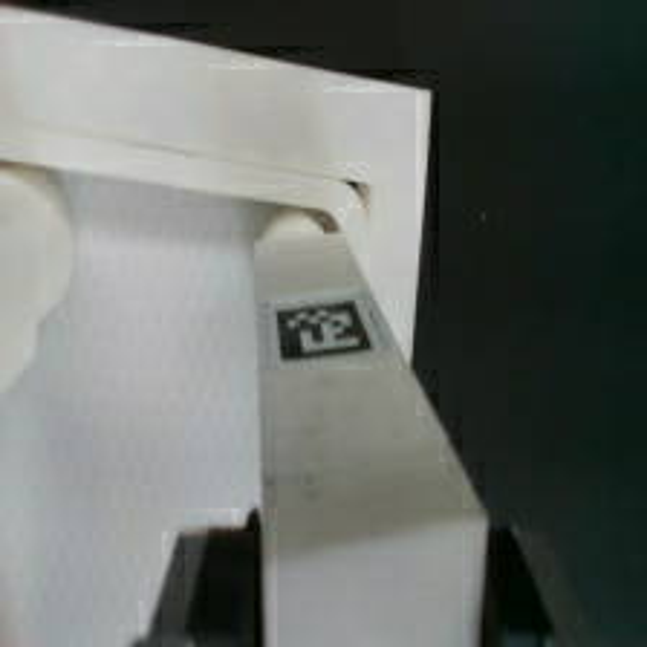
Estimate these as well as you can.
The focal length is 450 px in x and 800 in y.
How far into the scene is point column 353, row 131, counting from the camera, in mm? approx. 164 mm
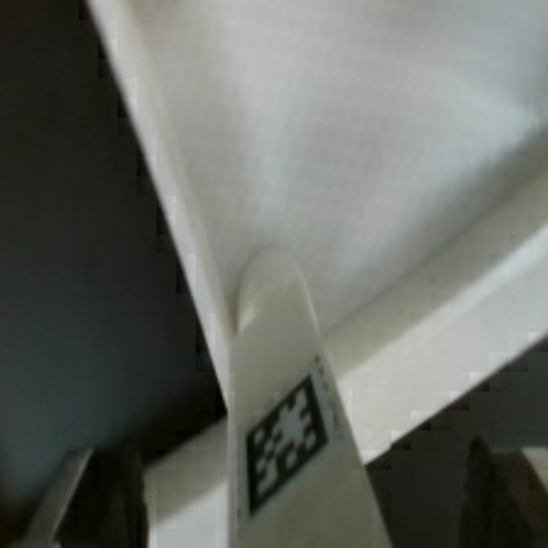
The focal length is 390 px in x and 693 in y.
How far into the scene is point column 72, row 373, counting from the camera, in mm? approx. 184 mm
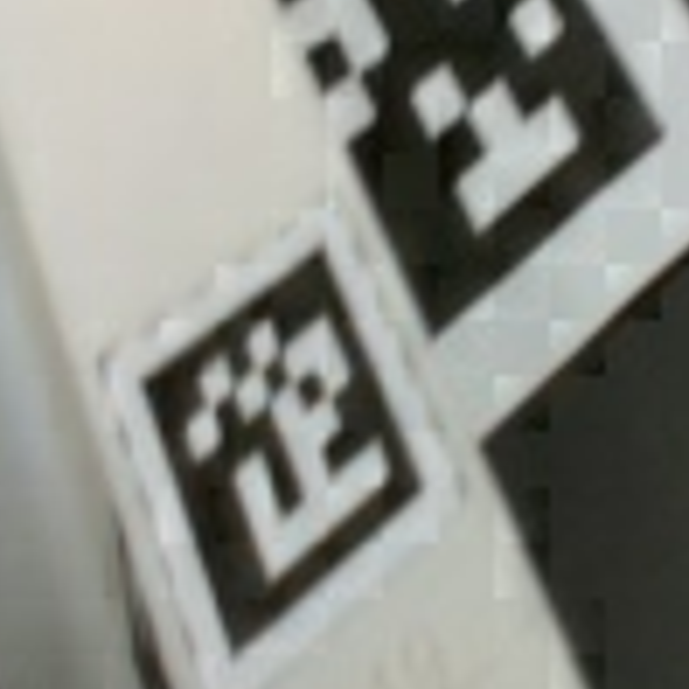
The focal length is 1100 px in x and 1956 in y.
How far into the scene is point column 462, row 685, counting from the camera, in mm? approx. 94 mm
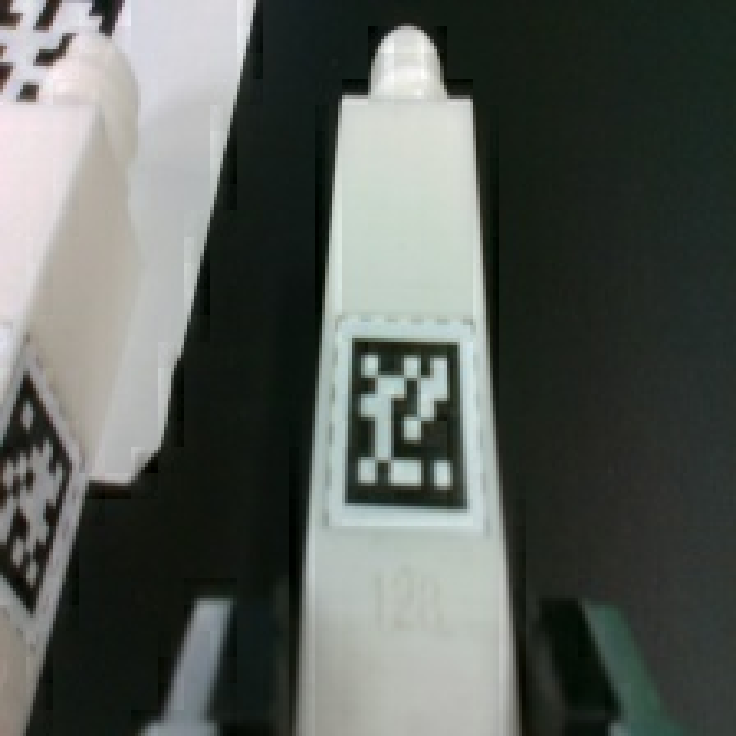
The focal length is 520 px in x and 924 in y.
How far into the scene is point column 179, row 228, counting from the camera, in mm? approx. 150 mm
